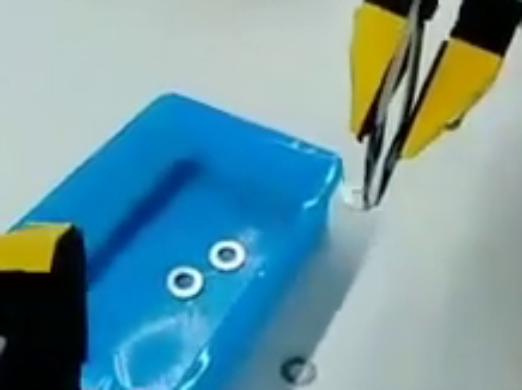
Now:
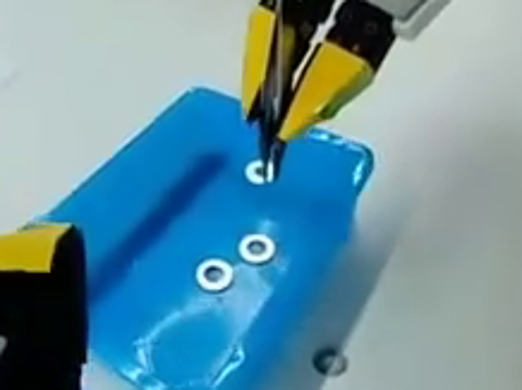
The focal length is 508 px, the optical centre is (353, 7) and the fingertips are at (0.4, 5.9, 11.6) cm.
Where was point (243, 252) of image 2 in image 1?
[213, 259]
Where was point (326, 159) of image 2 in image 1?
[296, 165]
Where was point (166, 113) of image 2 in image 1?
[137, 119]
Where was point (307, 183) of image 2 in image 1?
[278, 189]
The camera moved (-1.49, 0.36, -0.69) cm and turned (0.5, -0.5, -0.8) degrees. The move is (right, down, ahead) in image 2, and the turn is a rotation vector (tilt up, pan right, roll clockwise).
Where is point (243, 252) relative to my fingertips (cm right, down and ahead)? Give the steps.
In image 1: (213, 259)
Lens distortion: too large to triangulate
Depth ≈ 24.8 cm
Right of the camera ≈ -6.0 cm
Down from the camera ≈ 13.3 cm
From the fingertips = (right, down, depth) - fingertips = (-6.0, 13.3, 24.8) - (0.4, 5.9, 11.6) = (-6.4, 7.4, 13.2) cm
If I closed now, would that point be between the fingertips? no
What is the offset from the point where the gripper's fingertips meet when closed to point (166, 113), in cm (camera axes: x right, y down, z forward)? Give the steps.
In image 1: (137, 119)
Lens distortion: too large to triangulate
Depth ≈ 27.2 cm
Right of the camera ≈ -10.7 cm
Down from the camera ≈ 6.1 cm
From the fingertips = (right, down, depth) - fingertips = (-10.7, 6.1, 27.2) - (0.4, 5.9, 11.6) = (-11.1, 0.2, 15.6) cm
If I closed now, would that point be between the fingertips? no
